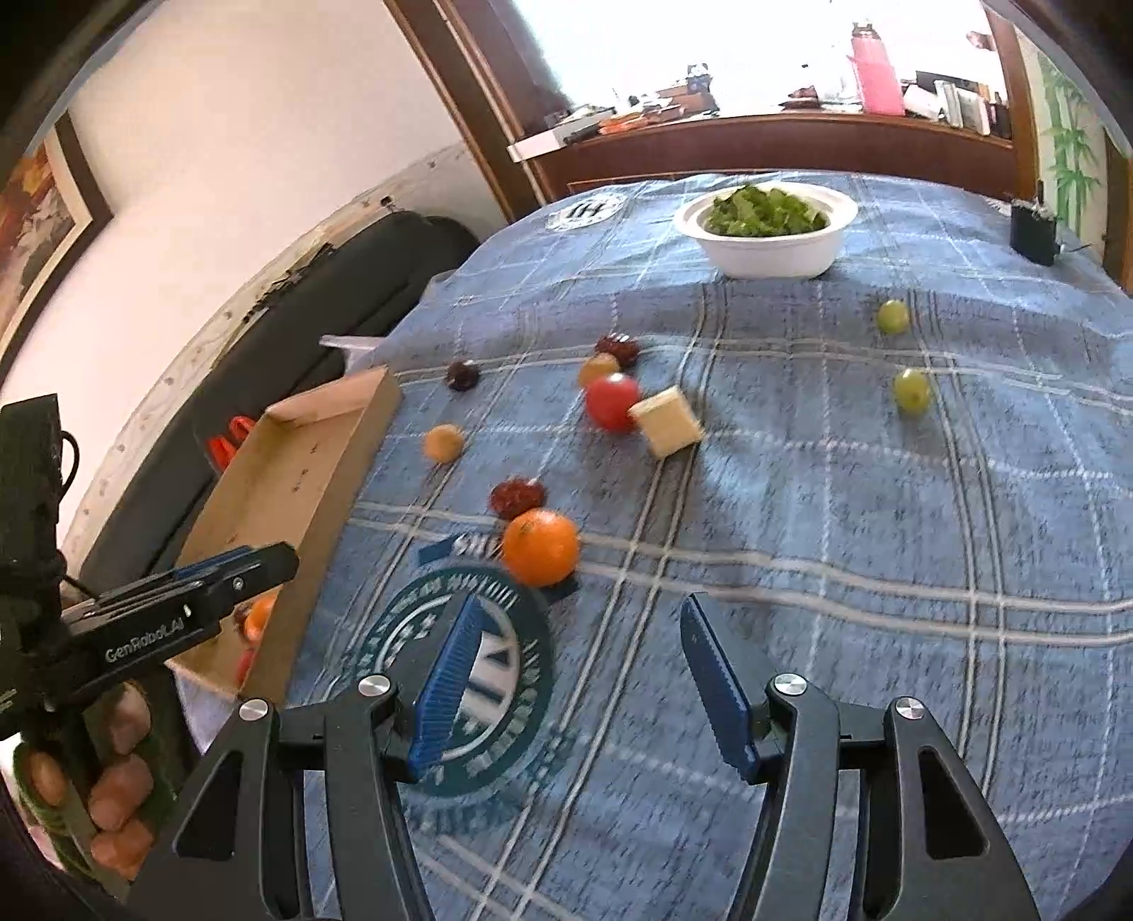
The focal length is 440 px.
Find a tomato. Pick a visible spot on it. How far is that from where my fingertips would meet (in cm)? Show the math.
Where the fingertips would meet: pixel (581, 607), depth ≈ 12.9 cm
Tomato: pixel (611, 394), depth ≈ 23.1 cm
Forward = object depth - fingertip depth = 23.1 - 12.9 = 10.2 cm
Right of the fingertips ≈ 1.7 cm
Down from the fingertips ≈ -8.6 cm
Distance = sqrt(forward^2 + right^2 + down^2) = sqrt(10.2^2 + 1.7^2 + (-8.6)^2) = 13.4 cm
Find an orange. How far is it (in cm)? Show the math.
Pixel: (540, 542)
Edge pixels: (540, 508), (540, 587)
Size in pixels = 587 - 508 = 79 px
Physical size ≈ 3.5 cm
Distance from the camera = focal length * physical size / size in pixels = 440 * 3.5 / 79 = 19.5 cm
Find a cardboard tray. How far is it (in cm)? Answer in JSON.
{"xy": [292, 481], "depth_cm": 35.0}
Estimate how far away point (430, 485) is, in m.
0.28
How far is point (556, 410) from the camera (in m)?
0.28
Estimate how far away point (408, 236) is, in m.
1.09
